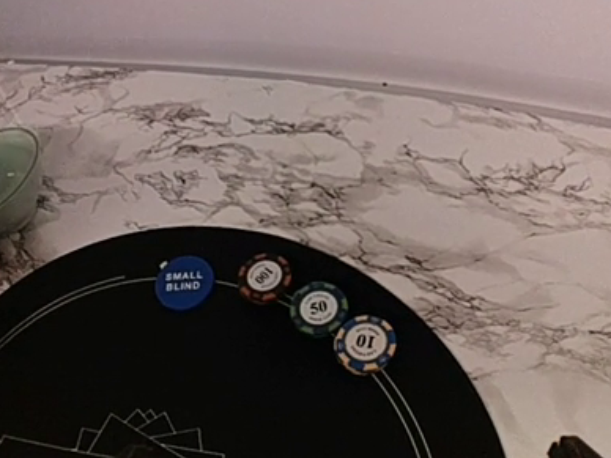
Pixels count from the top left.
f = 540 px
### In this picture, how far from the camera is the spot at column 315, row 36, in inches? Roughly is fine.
Approximately 21 in

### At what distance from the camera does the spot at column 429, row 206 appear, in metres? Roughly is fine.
Approximately 0.44 m

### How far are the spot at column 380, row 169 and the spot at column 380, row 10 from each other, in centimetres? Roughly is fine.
Approximately 16 cm

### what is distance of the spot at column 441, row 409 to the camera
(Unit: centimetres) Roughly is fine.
Approximately 33 cm

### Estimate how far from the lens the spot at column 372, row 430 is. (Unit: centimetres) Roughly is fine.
Approximately 33 cm

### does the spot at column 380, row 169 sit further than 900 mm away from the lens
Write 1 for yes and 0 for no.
0

